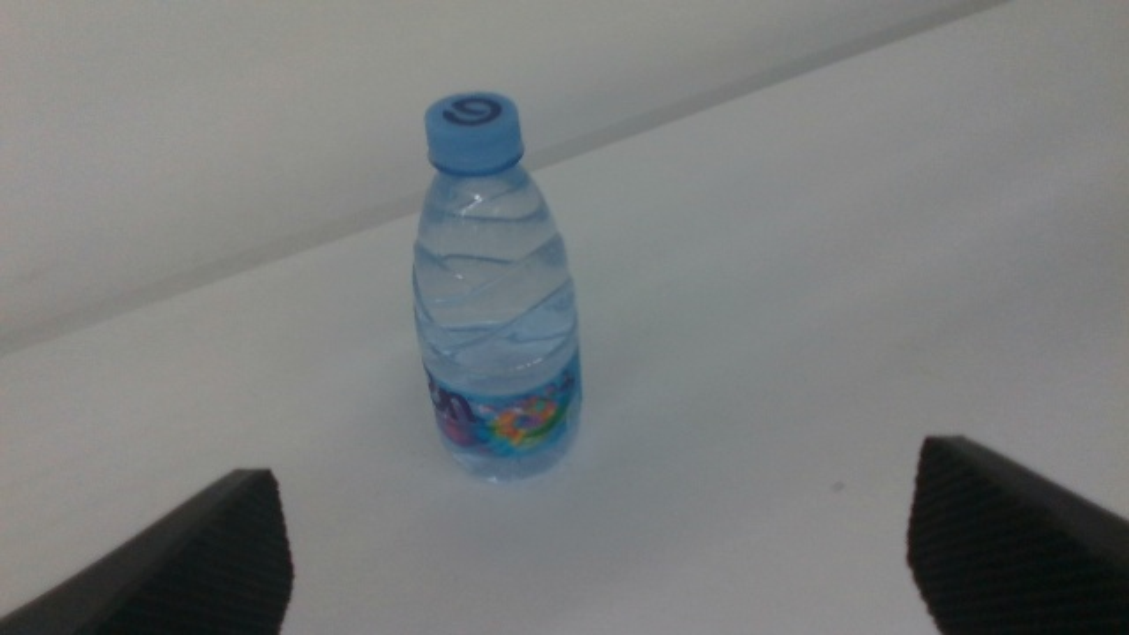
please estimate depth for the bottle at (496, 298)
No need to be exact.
~29 cm.
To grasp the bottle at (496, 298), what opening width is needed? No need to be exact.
~6 cm.
